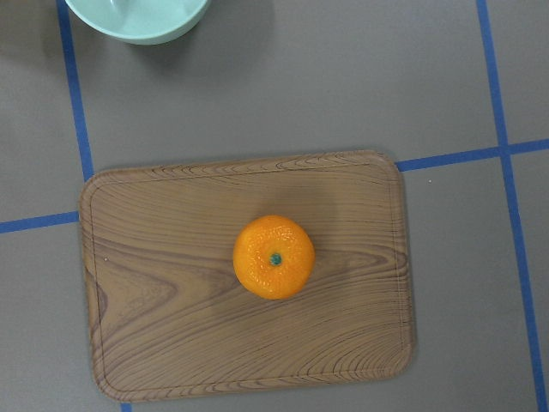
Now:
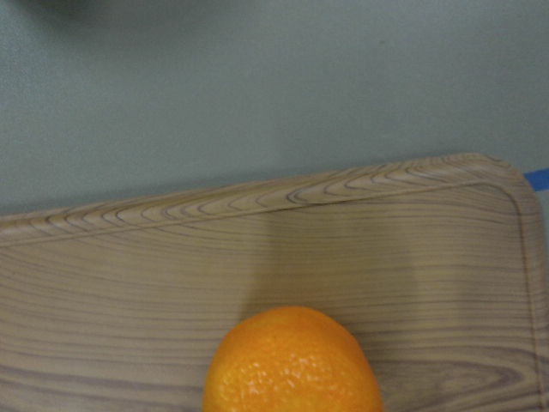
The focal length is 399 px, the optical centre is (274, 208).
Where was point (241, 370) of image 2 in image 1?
[254, 230]
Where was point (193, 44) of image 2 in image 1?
[232, 86]
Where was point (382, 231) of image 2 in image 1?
[322, 184]
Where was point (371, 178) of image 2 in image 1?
[318, 159]
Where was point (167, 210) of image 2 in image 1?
[215, 169]
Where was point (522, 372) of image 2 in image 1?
[387, 258]
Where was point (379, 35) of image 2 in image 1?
[326, 88]
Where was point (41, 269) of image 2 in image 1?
[148, 195]
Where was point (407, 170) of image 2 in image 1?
[336, 156]
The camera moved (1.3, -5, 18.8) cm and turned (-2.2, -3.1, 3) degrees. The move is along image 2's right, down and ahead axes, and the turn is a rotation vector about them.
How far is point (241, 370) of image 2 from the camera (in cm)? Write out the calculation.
Match in image 1: (254, 230)
Lens distortion: small
Without the rotation = (254, 230) rotated by (2.2, 3.1, -3) degrees = (276, 215)
Parallax in y = 215 - 370 = -155 px
Pixels from centre = 215 - 208 = 7 px
Depth = (focal length * move down - pixels from centre * move ahead) / parallax = (399 * (-5) - 7 * 18.8) / (-155) = (-1995 - 131.6) / (-155) = -2126.6 / (-155) = 13.7 cm
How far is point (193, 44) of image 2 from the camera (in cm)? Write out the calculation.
Match in image 1: (232, 86)
Lens distortion: small
Without the rotation = (232, 86) rotated by (2.2, 3.1, -3) degrees = (247, 71)
Parallax in x = 247 - 193 = 54 px
Pixels from centre = 247 - 274 = -27 px
Depth = (focal length * move right - pixels from centre * move ahead) / parallax = (399 * 1.3 - (-27) * 18.8) / 54 = (518.7 - (-507.6)) / 54 = 1026.3 / 54 = 19.0 cm
